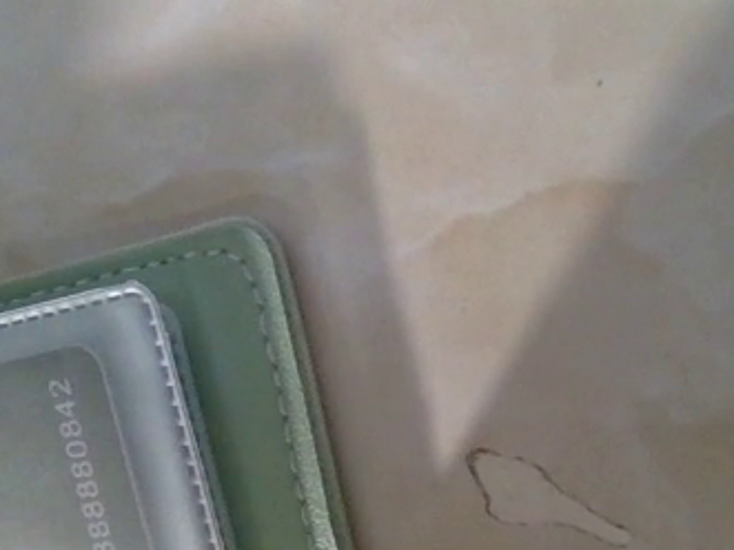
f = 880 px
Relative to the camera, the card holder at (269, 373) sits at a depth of 0.09 meters.
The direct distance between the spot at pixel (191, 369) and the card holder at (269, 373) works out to 0.01 meters.
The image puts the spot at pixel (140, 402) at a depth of 0.09 meters.
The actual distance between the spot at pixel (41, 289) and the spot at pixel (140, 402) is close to 0.02 meters.
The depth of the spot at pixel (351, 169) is 0.09 meters.
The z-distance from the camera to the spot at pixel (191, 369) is 0.10 meters.
